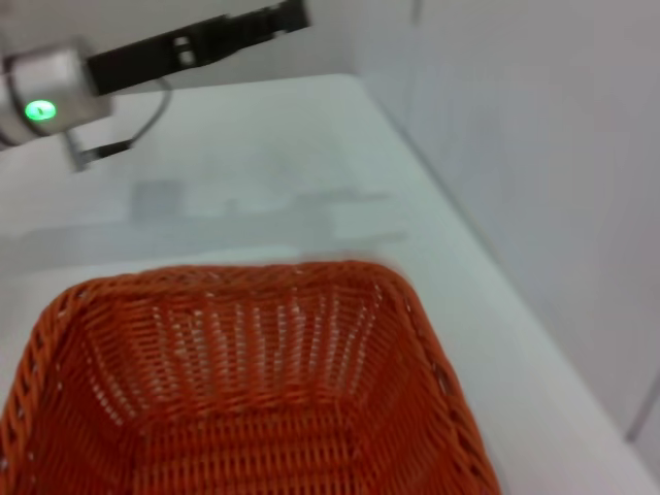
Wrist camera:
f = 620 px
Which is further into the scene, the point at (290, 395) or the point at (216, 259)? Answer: the point at (216, 259)
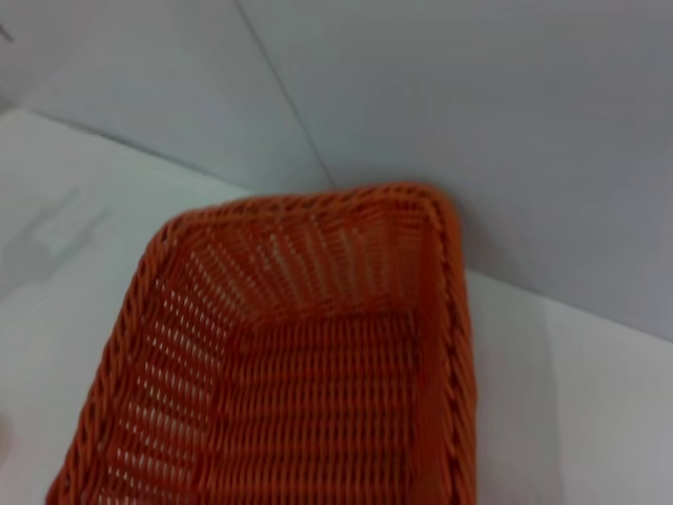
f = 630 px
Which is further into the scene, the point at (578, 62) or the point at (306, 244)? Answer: the point at (306, 244)
